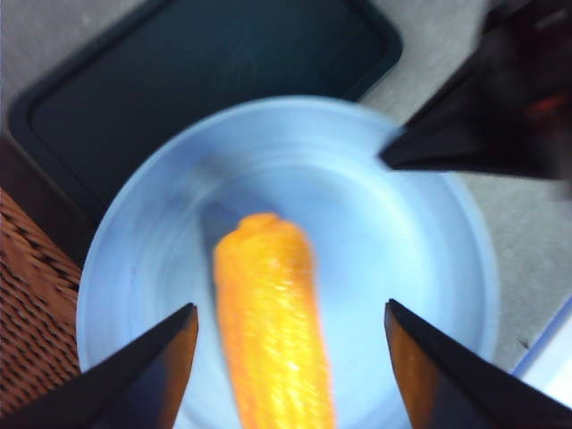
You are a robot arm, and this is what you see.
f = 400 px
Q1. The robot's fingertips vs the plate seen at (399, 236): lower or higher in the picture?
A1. Lower.

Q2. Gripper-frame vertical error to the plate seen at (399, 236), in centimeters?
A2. Down by 4.5 centimeters.

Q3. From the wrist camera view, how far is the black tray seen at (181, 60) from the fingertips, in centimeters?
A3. 25.8 centimeters.

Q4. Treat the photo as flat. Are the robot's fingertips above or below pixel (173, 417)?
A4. Above.

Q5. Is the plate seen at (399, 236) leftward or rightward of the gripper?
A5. Right.

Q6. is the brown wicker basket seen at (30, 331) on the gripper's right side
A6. No.

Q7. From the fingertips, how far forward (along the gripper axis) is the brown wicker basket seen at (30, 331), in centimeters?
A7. 11.3 centimeters.

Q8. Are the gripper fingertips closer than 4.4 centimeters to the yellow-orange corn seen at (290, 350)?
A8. No.

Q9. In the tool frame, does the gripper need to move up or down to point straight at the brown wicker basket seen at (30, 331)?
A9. Down.

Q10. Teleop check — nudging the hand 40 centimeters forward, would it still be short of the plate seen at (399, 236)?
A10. No.

